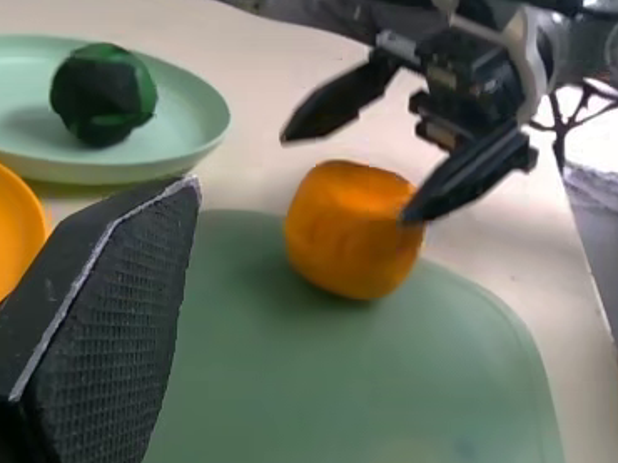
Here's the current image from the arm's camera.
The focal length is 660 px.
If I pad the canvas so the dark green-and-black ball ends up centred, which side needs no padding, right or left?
Right.
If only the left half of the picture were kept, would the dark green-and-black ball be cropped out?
No.
